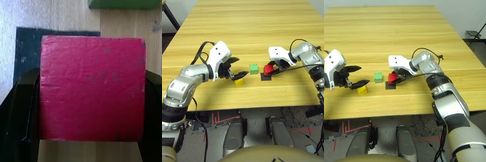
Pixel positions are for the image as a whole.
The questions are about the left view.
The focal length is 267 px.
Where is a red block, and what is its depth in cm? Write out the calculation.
Location: (92, 88)
Edge pixels: (40, 87), (144, 90)
Apparent size = √((144 − 40)² + (90 − 87)²) = 104 px
Real size ≈ 4.0 cm
Depth = focal length × real size ÷ apparent size = 267 × 4.0 ÷ 104 = 10.3 cm
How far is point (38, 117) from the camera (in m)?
0.10
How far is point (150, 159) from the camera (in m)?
0.10
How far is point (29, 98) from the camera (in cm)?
9.9
